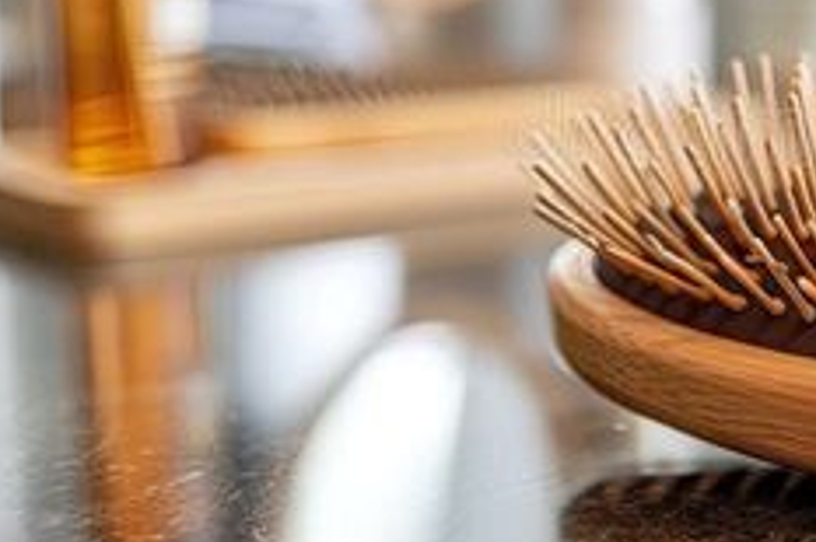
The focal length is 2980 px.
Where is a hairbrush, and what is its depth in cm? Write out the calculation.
Position in the image: (372, 106)
Endpoints: (201, 110), (614, 92)
Span in the image = sqrt((614 - 201)**2 + (110 - 92)**2) = 413 px
Real span ~ 14.9 cm
Depth = focal length * real span / span in the image = 2980 * 14.9 / 413 = 107.5 cm
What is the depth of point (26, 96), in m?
1.09
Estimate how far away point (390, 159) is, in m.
1.06
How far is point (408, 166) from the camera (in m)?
1.05
